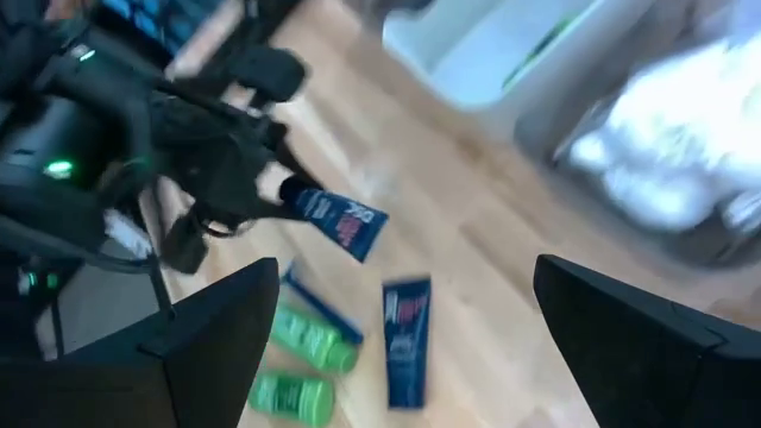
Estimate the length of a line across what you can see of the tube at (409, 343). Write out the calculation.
True size ~ 3.6 cm
Edge pixels: (385, 343), (427, 343)
Size in the image = 427 - 385 = 42 px
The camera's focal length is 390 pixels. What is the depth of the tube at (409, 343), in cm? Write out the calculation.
Depth = focal length * true size / size in the image = 390 * 3.6 / 42 = 33.4 cm
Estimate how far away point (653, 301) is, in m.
0.076
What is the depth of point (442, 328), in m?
0.312
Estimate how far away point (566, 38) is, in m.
0.251
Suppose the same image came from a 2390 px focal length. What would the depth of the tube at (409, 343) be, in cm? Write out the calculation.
Depth = focal length * true size / size in the image = 2390 * 3.6 / 42 = 204.9 cm
